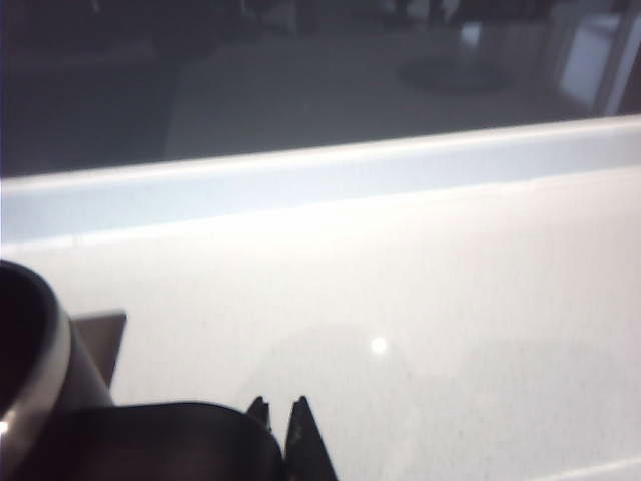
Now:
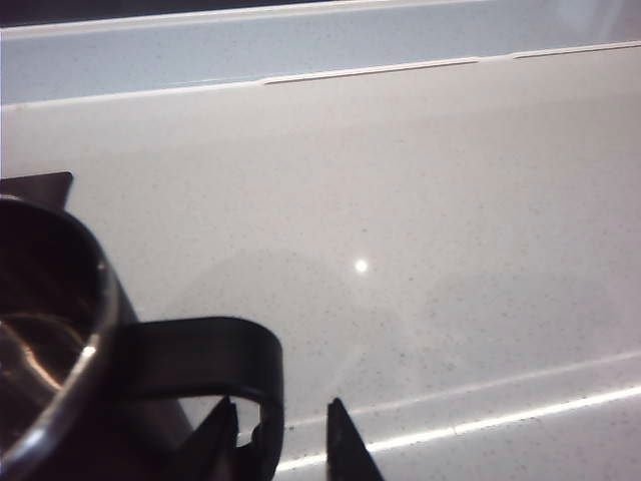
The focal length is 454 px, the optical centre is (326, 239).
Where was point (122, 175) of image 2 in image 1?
[173, 313]
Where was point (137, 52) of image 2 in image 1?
[189, 192]
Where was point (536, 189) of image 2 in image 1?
[572, 332]
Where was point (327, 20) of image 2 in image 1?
[361, 161]
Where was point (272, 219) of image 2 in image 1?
[317, 364]
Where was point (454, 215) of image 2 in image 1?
[494, 362]
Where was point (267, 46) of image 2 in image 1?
[306, 183]
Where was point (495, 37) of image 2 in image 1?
[516, 169]
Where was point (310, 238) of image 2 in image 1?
[355, 386]
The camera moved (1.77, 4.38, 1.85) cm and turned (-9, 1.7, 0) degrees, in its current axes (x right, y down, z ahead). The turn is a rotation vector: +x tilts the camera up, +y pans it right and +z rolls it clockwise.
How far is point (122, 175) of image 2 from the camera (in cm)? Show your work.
Same point in image 1: (173, 313)
Lens distortion: small
With the camera's turn undone = (173, 313) rotated by (9, -1.7, 0) degrees = (160, 241)
Disparity in y = 241 − 175 = 66 px
Pixels from centre = 241 − 239 = 2 px
Depth = (focal length × move down − pixels from centre × move ahead) / disparity = (454 × 4.38 − 2 × 1.85) / 66 = (1988.52 − 3.7) / 66 = 1984.82 / 66 = 30.1 cm
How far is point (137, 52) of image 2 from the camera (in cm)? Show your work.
Same point in image 1: (189, 192)
Lens distortion: small
With the camera's turn undone = (189, 192) rotated by (9, -1.7, 0) degrees = (170, 117)
Disparity in y = 117 − 52 = 65 px
Pixels from centre = 117 − 239 = -122 px
Depth = (focal length × move down − pixels from centre × move ahead) / disparity = (454 × 4.38 − (-122) × 1.85) / 65 = (1988.52 − (-225.7)) / 65 = 2214.22 / 65 = 34.1 cm
